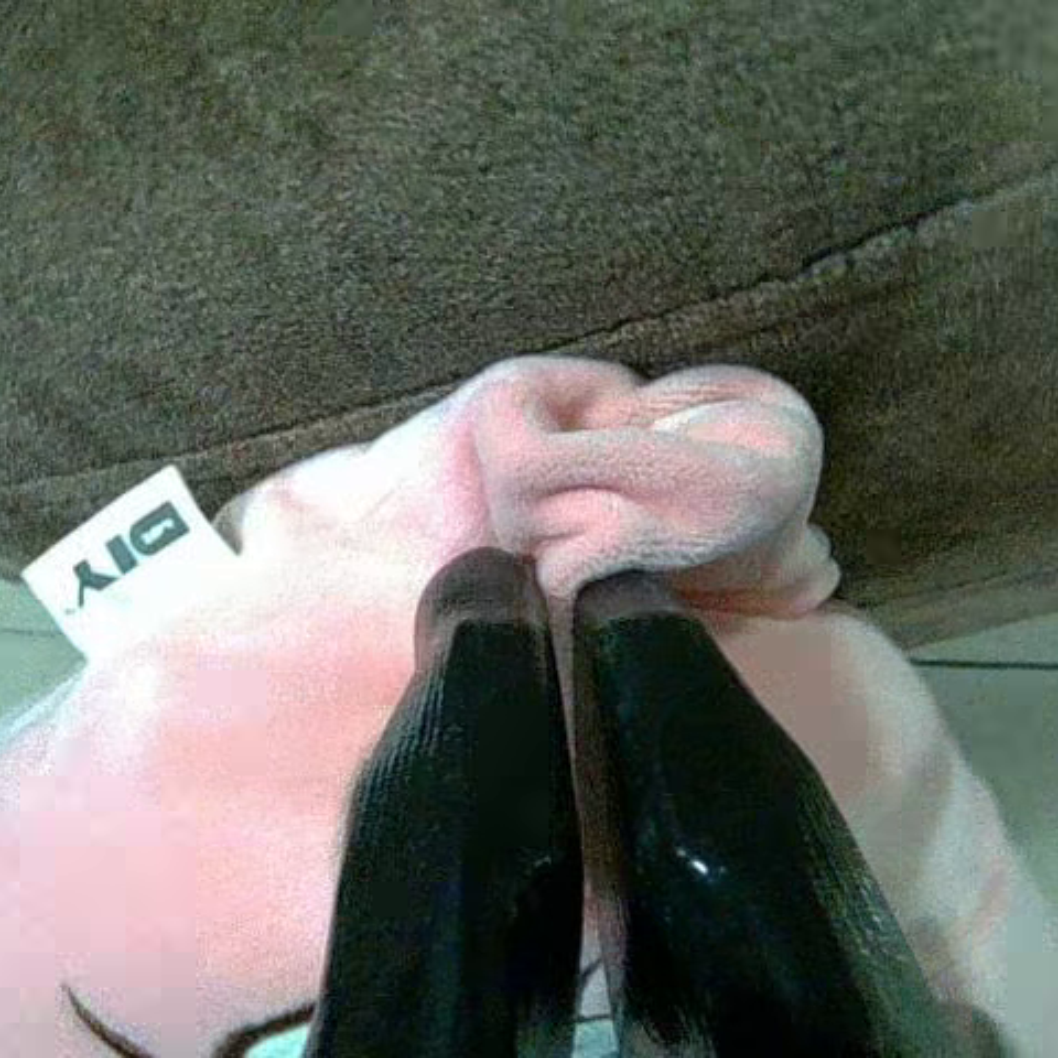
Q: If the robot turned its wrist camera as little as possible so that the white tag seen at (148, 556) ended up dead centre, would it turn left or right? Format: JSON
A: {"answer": "left"}
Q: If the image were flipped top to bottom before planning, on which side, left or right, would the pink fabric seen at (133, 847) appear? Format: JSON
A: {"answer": "left"}
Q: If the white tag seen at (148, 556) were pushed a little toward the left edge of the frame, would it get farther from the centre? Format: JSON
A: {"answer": "yes"}
